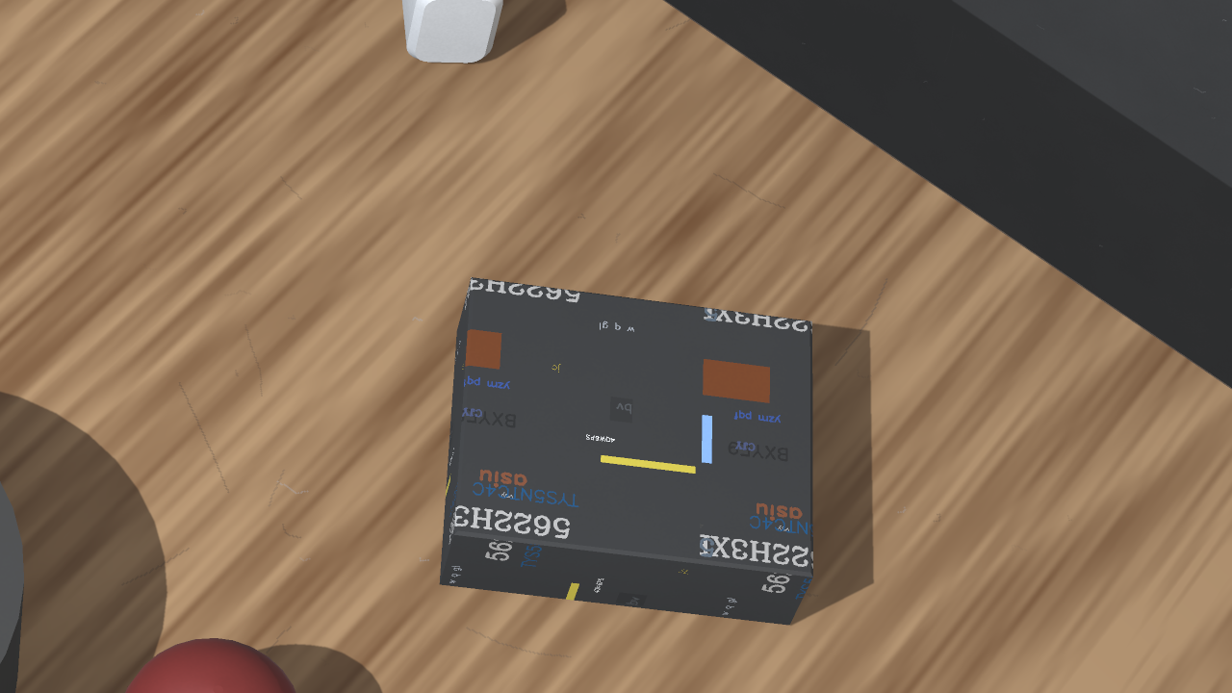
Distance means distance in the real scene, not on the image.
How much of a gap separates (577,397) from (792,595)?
0.237ft

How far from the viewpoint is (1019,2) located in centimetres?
131.3

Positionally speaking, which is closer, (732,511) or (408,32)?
(732,511)

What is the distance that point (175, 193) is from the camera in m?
0.847

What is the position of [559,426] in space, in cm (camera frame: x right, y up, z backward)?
(-1.4, -2.0, -79.9)

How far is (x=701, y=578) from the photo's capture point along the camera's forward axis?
792 millimetres

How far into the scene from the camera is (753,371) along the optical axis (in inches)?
32.21

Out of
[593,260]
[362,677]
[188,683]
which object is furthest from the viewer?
[593,260]

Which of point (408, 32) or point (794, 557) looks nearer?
point (794, 557)

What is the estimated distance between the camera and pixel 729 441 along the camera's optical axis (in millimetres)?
806

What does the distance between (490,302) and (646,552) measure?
0.257ft

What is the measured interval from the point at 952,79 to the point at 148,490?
64.1 cm

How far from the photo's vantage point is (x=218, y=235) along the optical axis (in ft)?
2.766

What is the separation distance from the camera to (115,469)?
0.800 metres

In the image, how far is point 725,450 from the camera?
80.4 centimetres

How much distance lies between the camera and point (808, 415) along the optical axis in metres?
0.814

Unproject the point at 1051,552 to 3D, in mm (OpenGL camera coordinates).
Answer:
(112, -53, -838)

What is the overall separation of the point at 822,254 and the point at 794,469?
3.55 inches

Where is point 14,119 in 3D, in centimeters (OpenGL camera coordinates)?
(-15.7, 5.9, -85.1)

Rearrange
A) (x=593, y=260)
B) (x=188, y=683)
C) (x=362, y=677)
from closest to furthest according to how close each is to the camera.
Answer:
(x=188, y=683), (x=362, y=677), (x=593, y=260)

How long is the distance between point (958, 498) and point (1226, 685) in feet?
0.272

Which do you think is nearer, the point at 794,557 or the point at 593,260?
the point at 794,557
